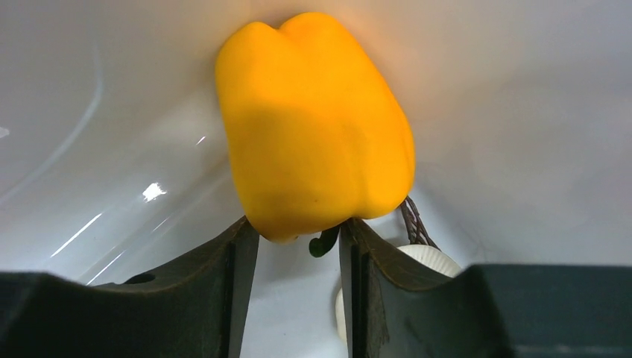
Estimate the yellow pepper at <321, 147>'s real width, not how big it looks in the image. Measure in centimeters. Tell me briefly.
The yellow pepper at <321, 147> has a width of 7.0 centimeters.
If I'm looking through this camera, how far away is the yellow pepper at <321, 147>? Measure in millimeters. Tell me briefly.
The yellow pepper at <321, 147> appears at a camera distance of 112 millimeters.
